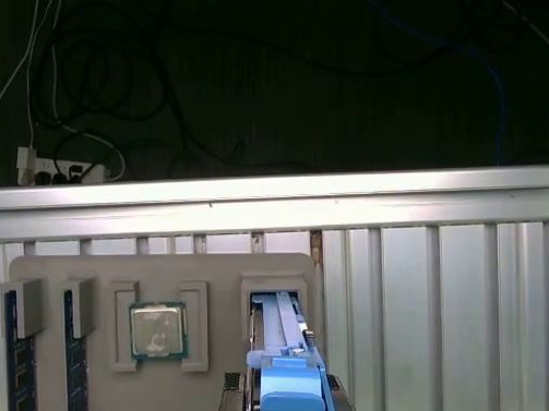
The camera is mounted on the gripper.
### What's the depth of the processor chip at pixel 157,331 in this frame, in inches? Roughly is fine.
11 in

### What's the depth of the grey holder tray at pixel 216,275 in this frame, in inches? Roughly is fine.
11 in

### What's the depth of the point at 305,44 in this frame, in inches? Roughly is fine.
45 in

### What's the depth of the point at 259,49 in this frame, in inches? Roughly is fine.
45 in

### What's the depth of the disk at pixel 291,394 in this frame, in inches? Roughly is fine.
5 in

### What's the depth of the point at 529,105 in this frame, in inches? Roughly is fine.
45 in

